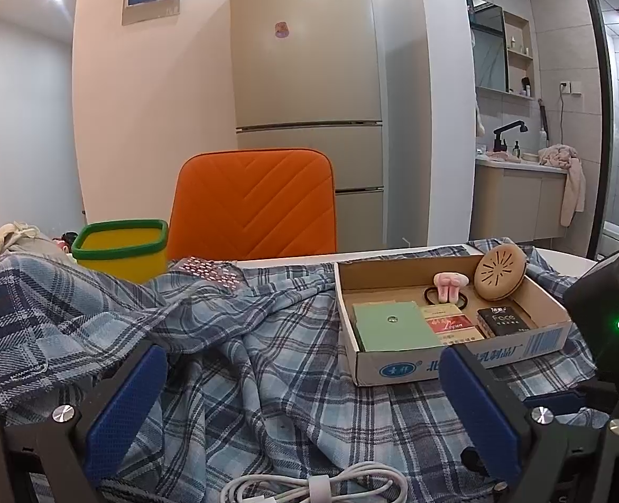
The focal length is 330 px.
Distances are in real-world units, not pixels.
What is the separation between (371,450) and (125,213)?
5.630ft

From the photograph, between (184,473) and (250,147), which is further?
(250,147)

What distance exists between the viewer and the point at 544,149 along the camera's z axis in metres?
1.530

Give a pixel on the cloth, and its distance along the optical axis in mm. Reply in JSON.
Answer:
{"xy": [238, 373], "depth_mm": 257}

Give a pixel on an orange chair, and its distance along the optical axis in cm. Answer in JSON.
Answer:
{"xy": [254, 204], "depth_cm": 61.2}

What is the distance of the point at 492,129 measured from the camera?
1.679 metres

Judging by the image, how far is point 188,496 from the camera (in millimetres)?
149

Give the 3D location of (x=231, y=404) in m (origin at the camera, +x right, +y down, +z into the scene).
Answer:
(-0.064, 0.127, 0.243)

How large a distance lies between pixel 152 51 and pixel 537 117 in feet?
7.864

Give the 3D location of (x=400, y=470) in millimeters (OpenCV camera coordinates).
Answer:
(63, 147, 177)

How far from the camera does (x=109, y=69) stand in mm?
1240

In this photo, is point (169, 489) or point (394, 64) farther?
point (394, 64)

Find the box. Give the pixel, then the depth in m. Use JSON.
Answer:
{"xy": [407, 367], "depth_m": 0.252}

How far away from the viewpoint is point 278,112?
102.6cm

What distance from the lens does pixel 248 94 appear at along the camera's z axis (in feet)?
3.245

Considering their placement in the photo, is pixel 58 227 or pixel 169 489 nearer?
pixel 169 489

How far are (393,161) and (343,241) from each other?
68.1 cm

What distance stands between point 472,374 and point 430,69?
4.507 ft

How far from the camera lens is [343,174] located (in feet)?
3.725

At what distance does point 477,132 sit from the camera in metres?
1.263
